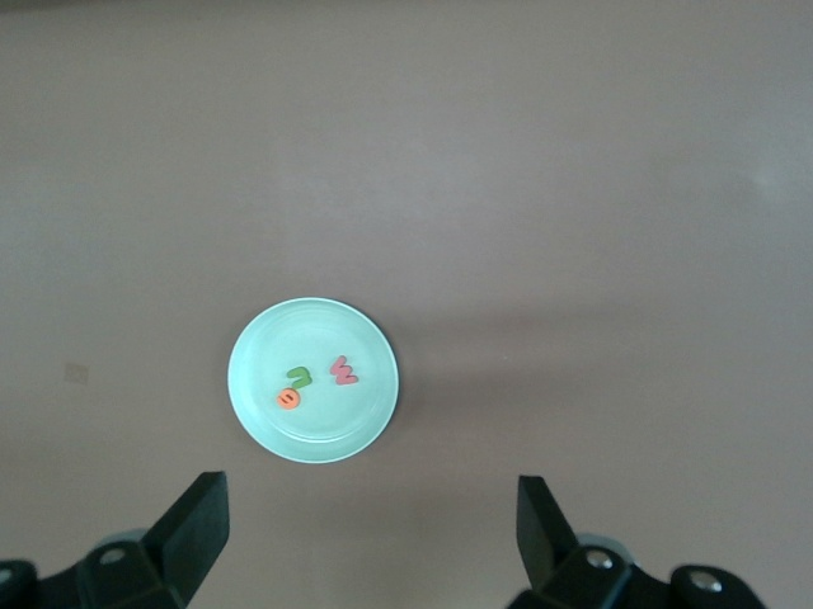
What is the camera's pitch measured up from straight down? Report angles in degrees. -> 7
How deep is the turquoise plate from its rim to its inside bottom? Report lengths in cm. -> 1.9
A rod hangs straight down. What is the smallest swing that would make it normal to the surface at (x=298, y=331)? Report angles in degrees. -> 3
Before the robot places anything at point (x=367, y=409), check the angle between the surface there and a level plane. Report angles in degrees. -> 22
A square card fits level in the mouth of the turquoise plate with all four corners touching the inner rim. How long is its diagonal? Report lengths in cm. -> 18.6
